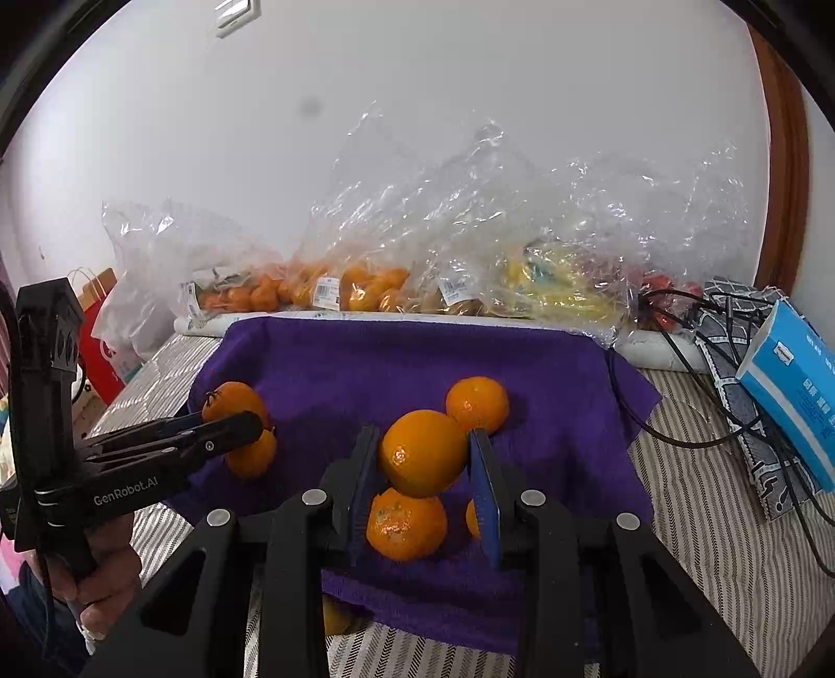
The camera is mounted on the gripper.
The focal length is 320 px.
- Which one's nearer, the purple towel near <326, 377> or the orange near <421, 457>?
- the orange
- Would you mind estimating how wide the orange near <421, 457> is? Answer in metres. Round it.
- around 0.03 metres
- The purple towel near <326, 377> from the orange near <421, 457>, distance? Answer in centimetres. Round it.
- around 20 centimetres
